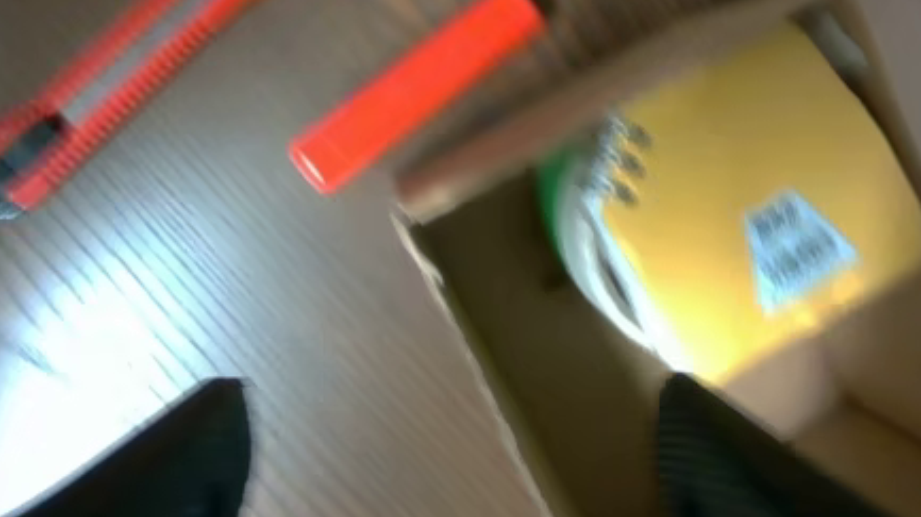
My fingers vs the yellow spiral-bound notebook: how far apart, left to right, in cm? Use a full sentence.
The left/right gap between the gripper fingers and the yellow spiral-bound notebook measures 8.6 centimeters to the right.
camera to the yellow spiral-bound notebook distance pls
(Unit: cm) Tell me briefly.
The yellow spiral-bound notebook sits 18.8 centimeters from the camera.
